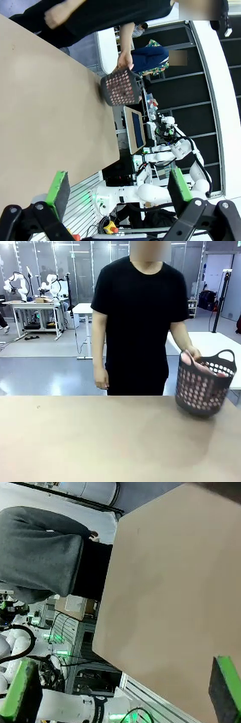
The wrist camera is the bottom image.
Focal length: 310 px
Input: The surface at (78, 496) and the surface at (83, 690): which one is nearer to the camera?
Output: the surface at (83, 690)
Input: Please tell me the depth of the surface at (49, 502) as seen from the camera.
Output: 147.1 in
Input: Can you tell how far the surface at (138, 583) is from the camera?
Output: 40.4 in
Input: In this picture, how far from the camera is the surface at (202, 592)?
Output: 27.3 in
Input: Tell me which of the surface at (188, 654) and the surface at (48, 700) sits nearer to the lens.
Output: the surface at (188, 654)
